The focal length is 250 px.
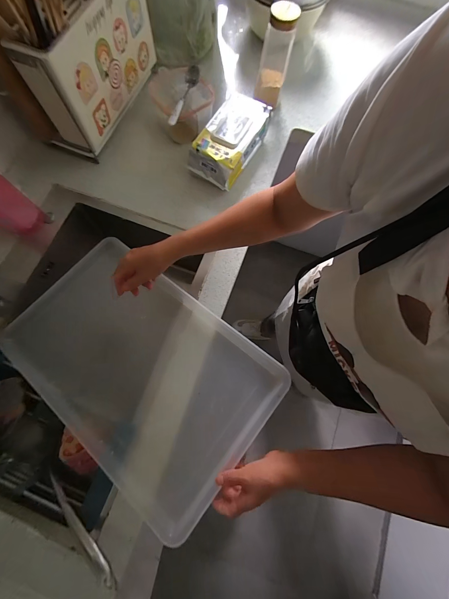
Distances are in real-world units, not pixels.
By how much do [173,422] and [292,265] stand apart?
1.274 metres

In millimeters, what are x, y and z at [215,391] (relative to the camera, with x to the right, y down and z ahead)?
(-20, 180, 494)

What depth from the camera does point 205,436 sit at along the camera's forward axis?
1.526 feet

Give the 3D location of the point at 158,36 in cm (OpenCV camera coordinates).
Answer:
(-18.4, -72.6, 65.6)

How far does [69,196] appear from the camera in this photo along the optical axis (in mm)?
592

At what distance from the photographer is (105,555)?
419 millimetres

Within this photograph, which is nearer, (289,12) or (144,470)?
(144,470)

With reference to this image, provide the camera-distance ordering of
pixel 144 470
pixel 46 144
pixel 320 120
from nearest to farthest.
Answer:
pixel 144 470 → pixel 46 144 → pixel 320 120

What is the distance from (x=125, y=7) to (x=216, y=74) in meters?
0.311

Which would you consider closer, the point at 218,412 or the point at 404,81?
the point at 404,81

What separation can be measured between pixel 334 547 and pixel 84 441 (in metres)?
1.379

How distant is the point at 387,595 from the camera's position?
104.6cm

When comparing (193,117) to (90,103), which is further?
(193,117)

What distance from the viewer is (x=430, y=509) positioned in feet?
1.023

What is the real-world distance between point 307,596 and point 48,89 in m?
1.882

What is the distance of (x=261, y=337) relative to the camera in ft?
4.255

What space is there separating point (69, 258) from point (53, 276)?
0.191 feet

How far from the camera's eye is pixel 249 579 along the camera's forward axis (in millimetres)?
1163

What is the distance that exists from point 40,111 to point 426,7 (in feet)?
3.844

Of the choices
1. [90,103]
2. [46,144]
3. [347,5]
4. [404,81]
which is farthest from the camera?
[347,5]

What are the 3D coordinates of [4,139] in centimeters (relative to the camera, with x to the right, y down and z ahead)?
(-51.1, -37.0, 54.0)

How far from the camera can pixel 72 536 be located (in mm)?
448

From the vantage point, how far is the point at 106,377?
0.509 metres
